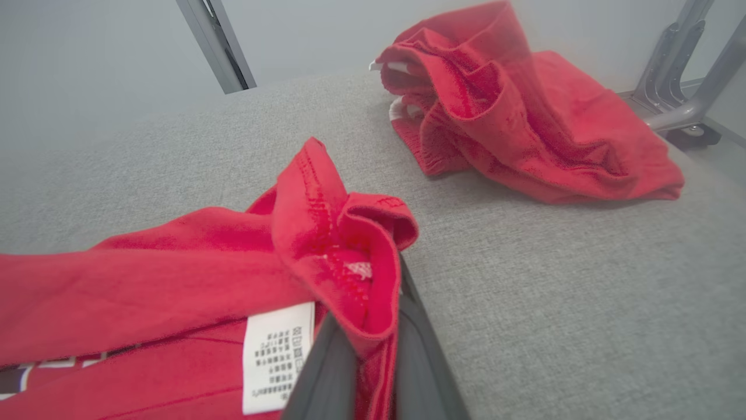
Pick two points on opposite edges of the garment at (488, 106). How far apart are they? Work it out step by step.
Actual span: about 14.8 cm
Edges: (402, 32), (596, 199)
Span in the image = sqrt((596 - 402)^2 + (199 - 32)^2) = 256 px
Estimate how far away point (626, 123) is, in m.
0.166
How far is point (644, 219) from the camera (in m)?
0.140
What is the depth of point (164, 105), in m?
0.590
